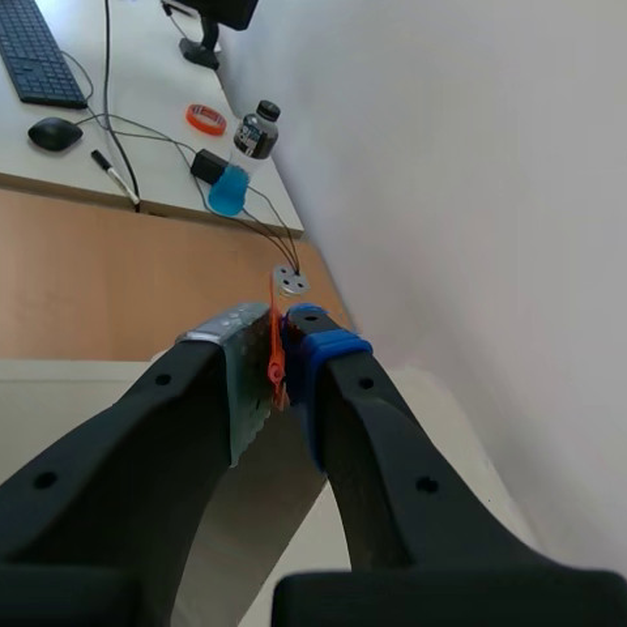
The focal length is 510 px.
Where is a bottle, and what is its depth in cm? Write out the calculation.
Location: (256, 136)
Endpoints: (222, 213), (271, 102)
Span in the image = √((271 - 222)² + (213 - 102)²) = 121 px
True span ≈ 22.1 cm
Depth = focal length × true span / span in the image = 510 × 22.1 / 121 = 93.1 cm
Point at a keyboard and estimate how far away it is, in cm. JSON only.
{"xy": [41, 75], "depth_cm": 93.1}
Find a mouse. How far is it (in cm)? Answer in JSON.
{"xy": [52, 133], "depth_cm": 82.7}
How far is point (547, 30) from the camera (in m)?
0.650
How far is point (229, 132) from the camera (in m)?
1.164
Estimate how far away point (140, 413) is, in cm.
7.8
